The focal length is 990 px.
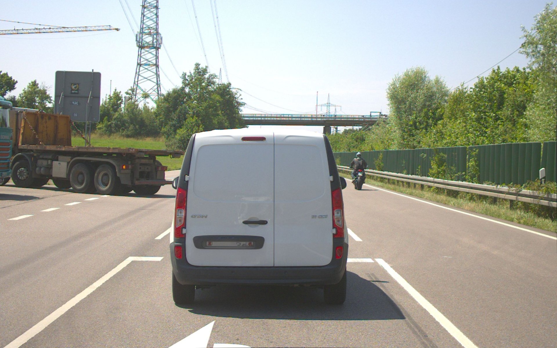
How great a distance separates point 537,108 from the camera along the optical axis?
3338cm

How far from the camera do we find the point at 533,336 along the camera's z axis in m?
8.45

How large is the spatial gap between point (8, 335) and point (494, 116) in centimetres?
3496

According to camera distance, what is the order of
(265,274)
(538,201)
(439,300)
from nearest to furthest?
(265,274) < (439,300) < (538,201)

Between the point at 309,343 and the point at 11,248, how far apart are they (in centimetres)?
875

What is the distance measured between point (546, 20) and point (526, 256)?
1754cm

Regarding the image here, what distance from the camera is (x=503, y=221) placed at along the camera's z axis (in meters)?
23.5

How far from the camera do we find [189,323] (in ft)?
29.3

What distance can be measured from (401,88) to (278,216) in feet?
188

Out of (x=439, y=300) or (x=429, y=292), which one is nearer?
(x=439, y=300)

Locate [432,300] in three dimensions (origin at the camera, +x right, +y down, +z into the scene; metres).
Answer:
(1.64, 1.37, 10.50)

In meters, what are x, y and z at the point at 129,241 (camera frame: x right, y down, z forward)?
(-2.52, 1.21, 17.05)

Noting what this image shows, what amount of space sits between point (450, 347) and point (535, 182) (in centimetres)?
1890

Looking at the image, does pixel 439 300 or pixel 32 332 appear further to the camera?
pixel 439 300

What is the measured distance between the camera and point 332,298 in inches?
384

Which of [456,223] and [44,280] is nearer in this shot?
[44,280]

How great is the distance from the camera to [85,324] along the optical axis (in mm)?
8955

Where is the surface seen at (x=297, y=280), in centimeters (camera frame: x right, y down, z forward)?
(19, 102, 931)

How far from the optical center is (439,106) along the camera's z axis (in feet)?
210

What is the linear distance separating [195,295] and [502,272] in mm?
5155

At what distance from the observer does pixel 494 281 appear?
40.1ft

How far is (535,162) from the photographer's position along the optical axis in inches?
1022

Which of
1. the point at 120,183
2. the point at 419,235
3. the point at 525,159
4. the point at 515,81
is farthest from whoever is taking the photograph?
the point at 515,81
